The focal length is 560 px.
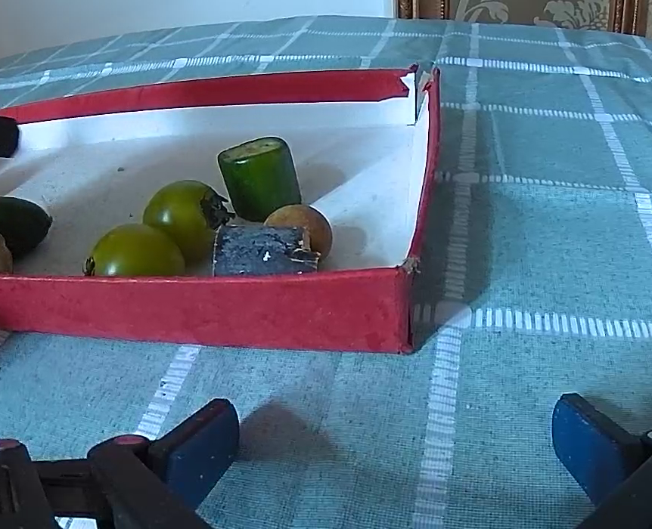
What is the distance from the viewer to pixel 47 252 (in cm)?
25.1

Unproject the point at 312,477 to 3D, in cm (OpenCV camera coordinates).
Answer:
(-0.5, 5.8, 14.7)

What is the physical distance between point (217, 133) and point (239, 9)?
62.0cm

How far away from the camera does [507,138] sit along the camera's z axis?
1.020 ft

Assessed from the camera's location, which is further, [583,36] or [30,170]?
[583,36]

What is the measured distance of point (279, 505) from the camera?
0.140 meters

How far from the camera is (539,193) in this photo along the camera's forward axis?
257mm

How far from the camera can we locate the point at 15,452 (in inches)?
3.30

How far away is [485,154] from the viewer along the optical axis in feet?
0.963

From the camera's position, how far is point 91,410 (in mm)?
173

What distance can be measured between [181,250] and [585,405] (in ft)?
0.512

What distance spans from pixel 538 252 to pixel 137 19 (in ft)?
2.797

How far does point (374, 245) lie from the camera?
0.753ft

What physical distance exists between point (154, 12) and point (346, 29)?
1.525 ft

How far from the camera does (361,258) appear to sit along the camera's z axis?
22.2cm

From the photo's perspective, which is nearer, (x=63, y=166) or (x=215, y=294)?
(x=215, y=294)

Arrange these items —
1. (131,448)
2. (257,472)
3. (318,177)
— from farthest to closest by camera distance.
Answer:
1. (318,177)
2. (257,472)
3. (131,448)

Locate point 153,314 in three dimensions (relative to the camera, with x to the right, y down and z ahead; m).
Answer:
(-0.057, 0.016, 0.181)

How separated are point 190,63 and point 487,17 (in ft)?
1.651

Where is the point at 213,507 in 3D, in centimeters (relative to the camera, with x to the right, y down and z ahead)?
(-3.2, 6.5, 14.0)

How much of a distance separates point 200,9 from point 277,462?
86.2 cm

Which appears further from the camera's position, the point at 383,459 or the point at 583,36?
the point at 583,36

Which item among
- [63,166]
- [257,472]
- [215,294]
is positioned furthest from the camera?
[63,166]
